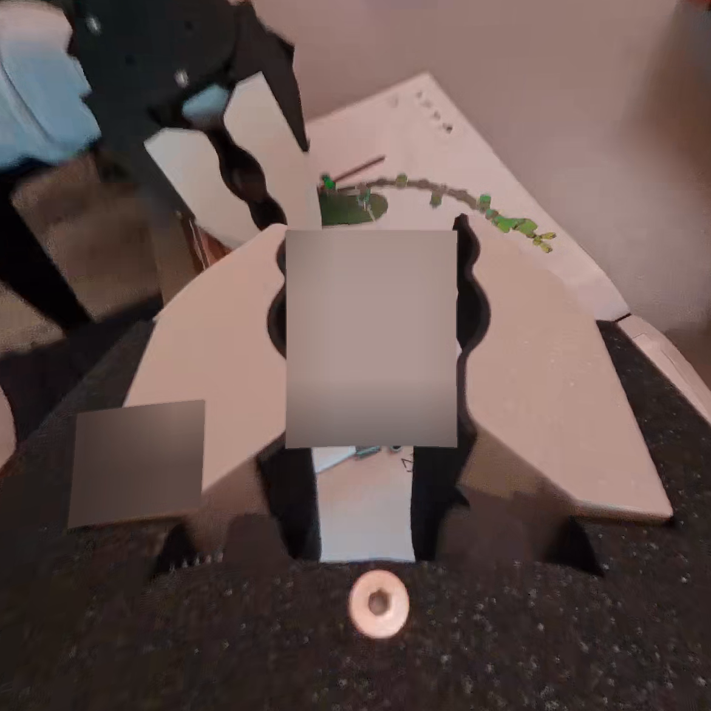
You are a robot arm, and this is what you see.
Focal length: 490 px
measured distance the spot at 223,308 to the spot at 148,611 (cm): 5
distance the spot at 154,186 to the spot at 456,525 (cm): 19
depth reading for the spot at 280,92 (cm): 21
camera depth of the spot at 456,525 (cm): 19
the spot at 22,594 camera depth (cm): 6
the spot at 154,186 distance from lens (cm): 22
